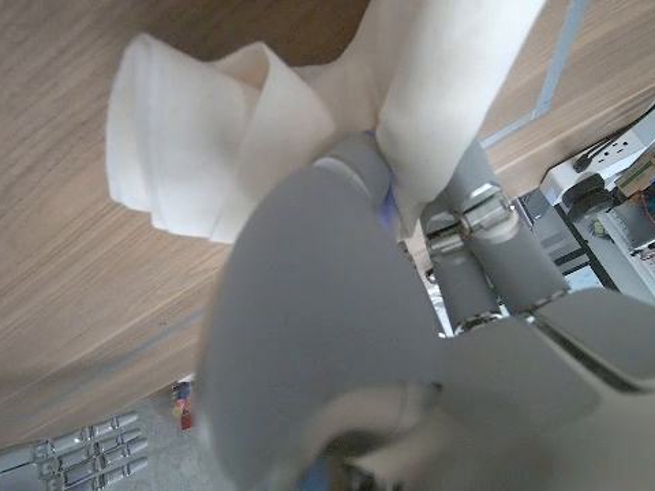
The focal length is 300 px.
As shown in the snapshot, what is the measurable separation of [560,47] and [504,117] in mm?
81

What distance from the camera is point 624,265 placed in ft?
5.896

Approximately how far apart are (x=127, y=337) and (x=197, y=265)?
21.1 centimetres

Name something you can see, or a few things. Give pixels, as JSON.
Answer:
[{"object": "cloth", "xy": [221, 137]}]

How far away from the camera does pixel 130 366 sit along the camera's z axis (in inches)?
23.77

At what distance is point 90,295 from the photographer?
1.187 feet

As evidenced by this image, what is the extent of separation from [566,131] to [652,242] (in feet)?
6.114

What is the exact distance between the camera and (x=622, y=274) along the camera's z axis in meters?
1.794

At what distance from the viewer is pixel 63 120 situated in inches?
7.89

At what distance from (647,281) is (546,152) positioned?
2.035 meters

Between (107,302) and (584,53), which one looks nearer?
(584,53)

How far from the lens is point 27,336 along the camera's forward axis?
386 millimetres

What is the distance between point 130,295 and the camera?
391 millimetres

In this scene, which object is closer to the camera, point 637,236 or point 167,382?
point 167,382

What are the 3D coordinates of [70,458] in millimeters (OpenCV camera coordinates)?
(-355, 273, 430)

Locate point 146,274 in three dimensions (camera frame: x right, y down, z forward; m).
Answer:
(-0.211, 0.032, 0.368)

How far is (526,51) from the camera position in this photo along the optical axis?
0.282m

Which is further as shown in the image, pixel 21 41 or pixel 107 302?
pixel 107 302
